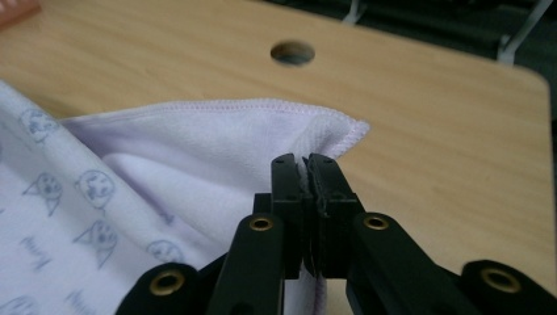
Input: If I'm looking through this camera, how far away is the surface at (122,273)?
1: 0.165 m 2: 0.333 m 3: 0.671 m
Output: 1
Input: how far is it the surface at (427,213) to the surface at (455,223)
Output: 0.019 m
Input: Compute the norm of the vector from the surface at (122,273) to the surface at (423,194).
1: 0.209 m 2: 0.104 m
Output: 1
Input: What is the distance between the camera and the surface at (112,42)?
1: 1.261 m 2: 0.646 m 3: 0.170 m 4: 0.331 m
Output: 4
Input: Check whether the distance from the camera to the surface at (455,223) exceeds 0.3 m.
1: Yes 2: No
Output: 2
Input: Check which of the surface at (427,213) and the surface at (175,76) is farther from the camera.
1: the surface at (427,213) 2: the surface at (175,76)
Output: 2
Input: Does the surface at (423,194) lie beyond 0.12 m of the camera?
1: Yes 2: No
Output: 1
Input: At what distance from the camera does the surface at (371,142) appear?
1: 0.242 m 2: 0.796 m 3: 0.439 m
Output: 1
